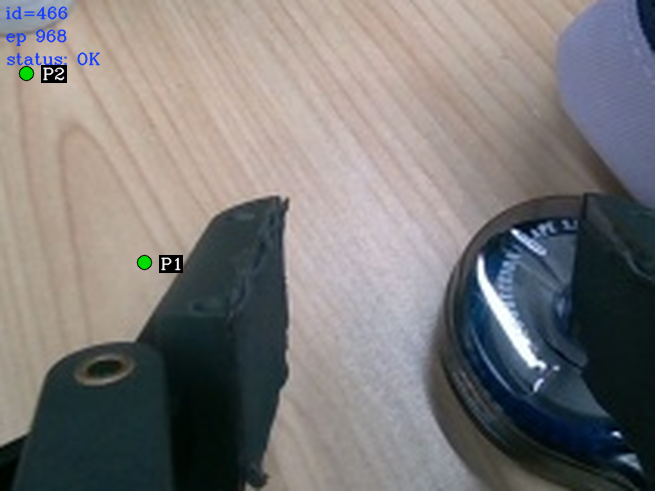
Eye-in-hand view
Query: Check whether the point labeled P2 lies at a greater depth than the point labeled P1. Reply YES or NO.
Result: YES.
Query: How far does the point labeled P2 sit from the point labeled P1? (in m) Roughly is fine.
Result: 0.06 m.
